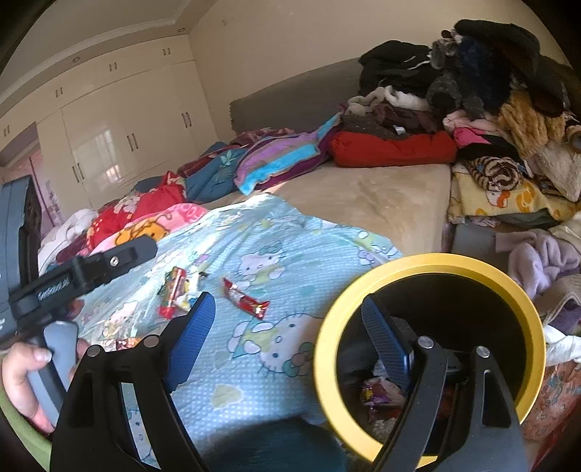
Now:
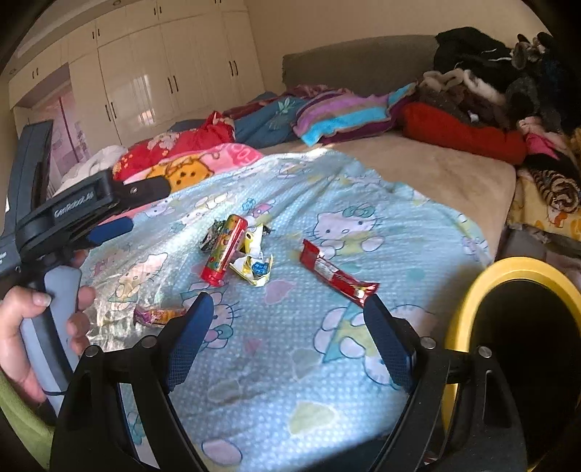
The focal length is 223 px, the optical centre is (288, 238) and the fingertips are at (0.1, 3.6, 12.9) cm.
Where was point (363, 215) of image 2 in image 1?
[273, 251]
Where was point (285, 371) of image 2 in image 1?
[209, 366]
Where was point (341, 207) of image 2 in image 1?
[258, 247]
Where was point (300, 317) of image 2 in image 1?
[220, 331]
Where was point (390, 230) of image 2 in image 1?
[292, 259]
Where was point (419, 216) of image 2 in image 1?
[318, 243]
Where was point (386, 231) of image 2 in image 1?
[289, 261]
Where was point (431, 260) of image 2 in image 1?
[323, 277]
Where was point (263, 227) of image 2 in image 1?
[199, 273]
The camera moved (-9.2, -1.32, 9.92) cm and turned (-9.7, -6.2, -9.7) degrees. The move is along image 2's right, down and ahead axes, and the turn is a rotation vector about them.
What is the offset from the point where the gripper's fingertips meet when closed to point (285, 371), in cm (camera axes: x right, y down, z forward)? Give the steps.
Match in image 1: (209, 366)
Lens distortion: too large to triangulate
Estimated depth ≈ 16.6 cm
Right of the camera ≈ -0.3 cm
Down from the camera ≈ 11.4 cm
Offset = (right, down, depth) - fingertips = (-0.3, 11.4, 16.6) - (0.1, 3.6, 12.9) = (-0.4, 7.8, 3.7) cm
Between the fingers? no
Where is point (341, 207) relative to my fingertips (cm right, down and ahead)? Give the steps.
Match in image 1: (258, 247)
Lens distortion: small
With the camera's turn undone = (258, 247) rotated by (9.7, 6.2, 9.7) degrees = (284, 206)
Disparity in x = 284 - 341 = -57 px
Pixels from centre = 284 - 288 = -4 px
Depth = (focal length * move right - pixels from centre * move ahead) / disparity = (223 * (-9.2) - (-4) * 9.92) / (-57) = (-2051.6 - (-39.68)) / (-57) = -2011.92 / (-57) = 35.3 cm
Right of the camera ≈ 8.6 cm
Down from the camera ≈ -5.1 cm
Offset = (right, down, depth) - fingertips = (8.6, -5.1, 35.3) - (0.1, 3.6, 12.9) = (8.5, -8.7, 22.4) cm
Between the fingers? no
